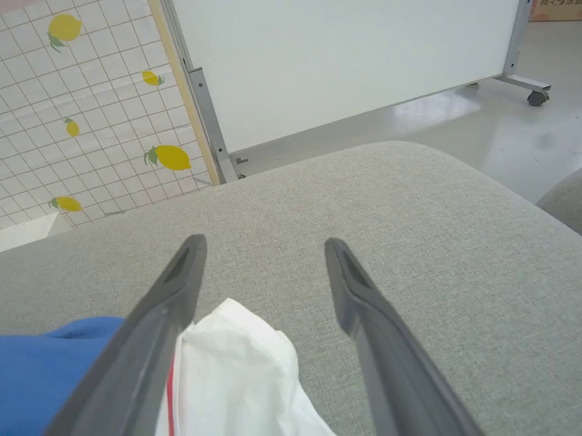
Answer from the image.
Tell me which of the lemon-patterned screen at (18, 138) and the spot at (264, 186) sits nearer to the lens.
The spot at (264, 186).

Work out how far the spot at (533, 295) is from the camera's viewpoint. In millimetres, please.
228 mm.

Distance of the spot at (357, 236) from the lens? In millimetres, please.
276 mm.

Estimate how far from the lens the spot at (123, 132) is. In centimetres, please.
72.6 cm.

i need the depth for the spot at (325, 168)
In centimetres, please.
37.9 cm.

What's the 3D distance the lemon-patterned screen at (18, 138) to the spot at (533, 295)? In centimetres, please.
98.2 cm.

